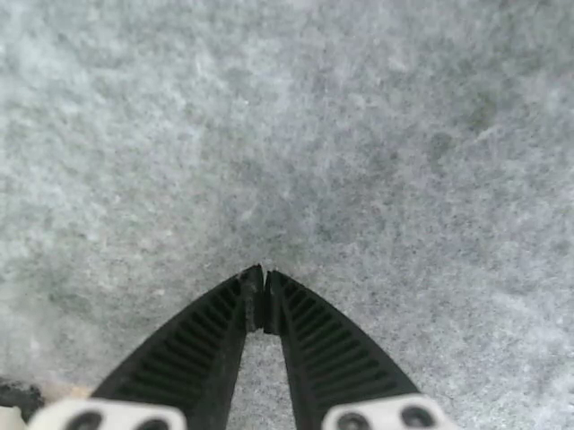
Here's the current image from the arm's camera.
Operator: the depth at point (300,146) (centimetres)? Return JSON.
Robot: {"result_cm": 11.4}
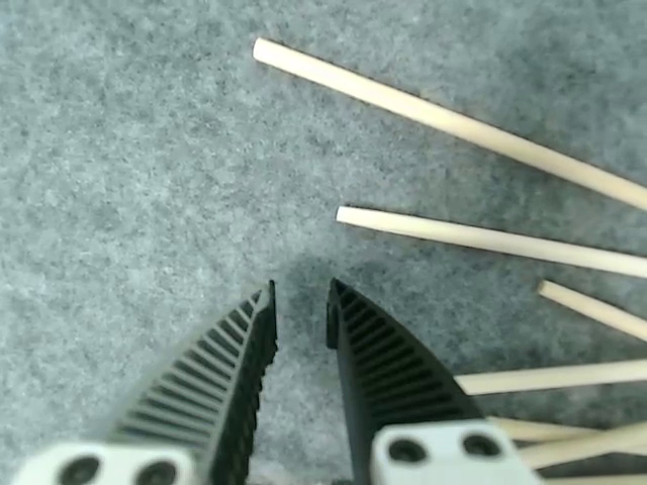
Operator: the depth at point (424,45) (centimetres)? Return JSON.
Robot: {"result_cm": 11.4}
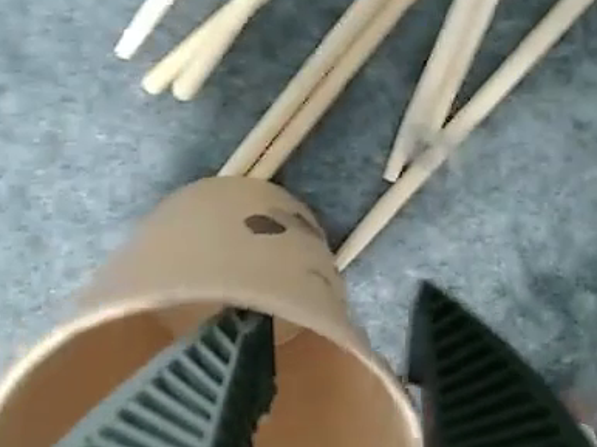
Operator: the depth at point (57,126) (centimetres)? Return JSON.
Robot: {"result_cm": 18.0}
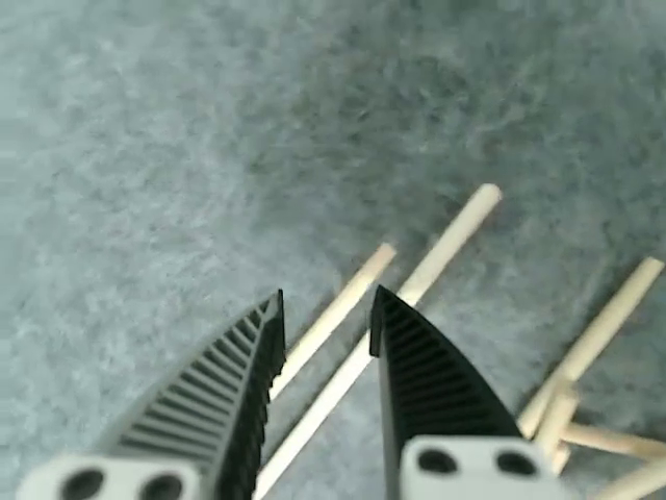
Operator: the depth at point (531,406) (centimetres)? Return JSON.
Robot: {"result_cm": 14.3}
